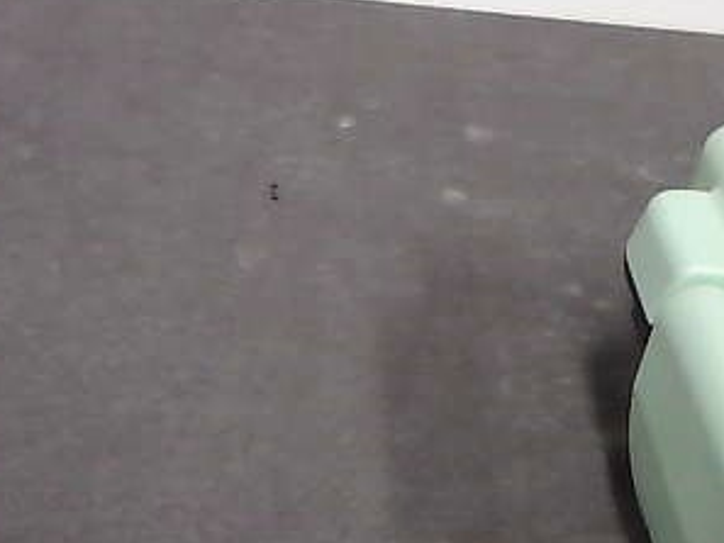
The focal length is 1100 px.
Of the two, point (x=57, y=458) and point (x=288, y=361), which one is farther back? Point (x=288, y=361) sits farther back.
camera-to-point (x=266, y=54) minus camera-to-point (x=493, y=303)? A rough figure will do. Something like 20 cm.
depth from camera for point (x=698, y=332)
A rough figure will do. Estimated at 26 cm.
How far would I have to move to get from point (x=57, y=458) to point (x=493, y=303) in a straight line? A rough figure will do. That's roughly 17 cm.
